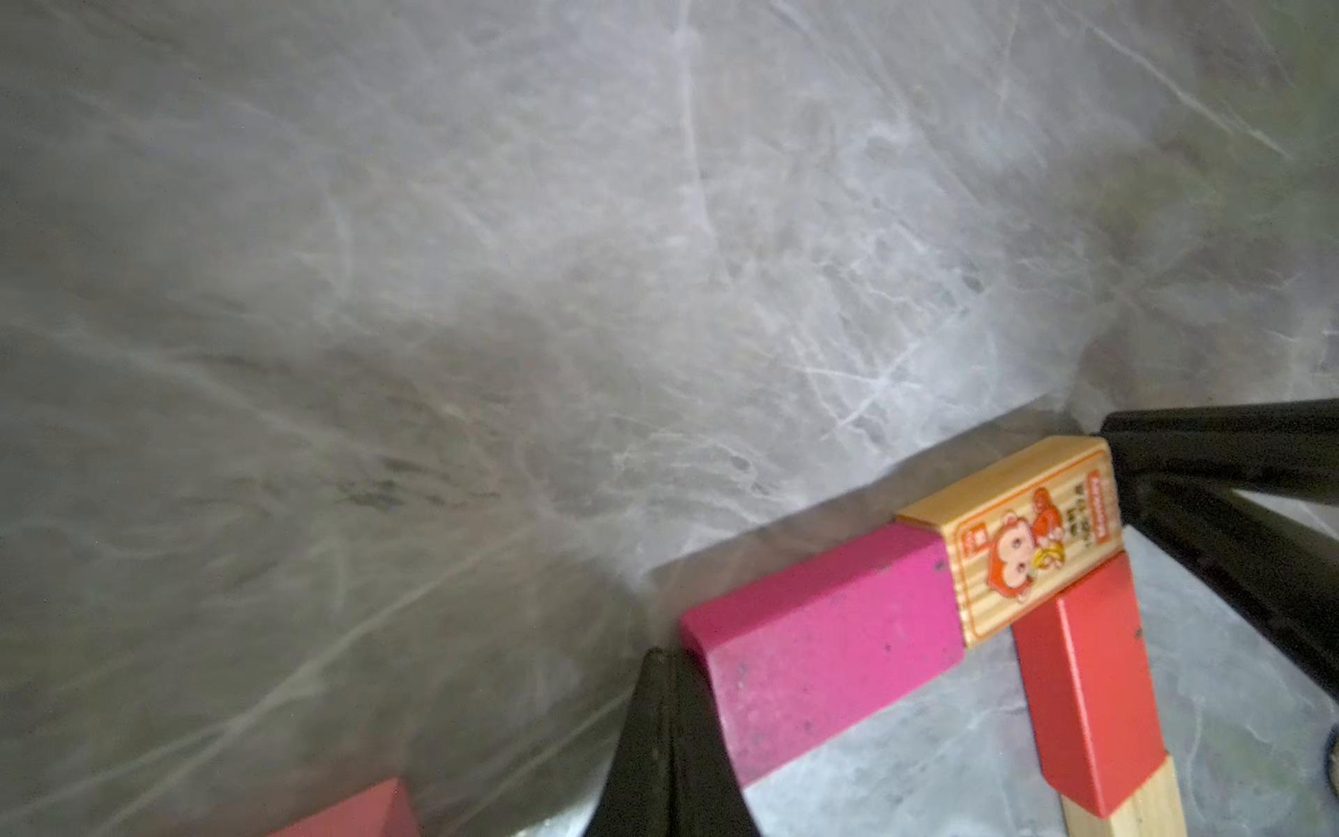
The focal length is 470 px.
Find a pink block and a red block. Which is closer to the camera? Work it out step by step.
Pink block: at (844, 632), depth ≈ 9.6 cm
Red block: at (1081, 637), depth ≈ 12.0 cm
Depths: 9.6 < 12.0
Closer to the camera: pink block
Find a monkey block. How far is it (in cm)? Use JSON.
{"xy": [1025, 521], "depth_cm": 11.3}
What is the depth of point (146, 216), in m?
0.072
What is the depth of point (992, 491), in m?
0.113
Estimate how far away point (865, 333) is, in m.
0.116
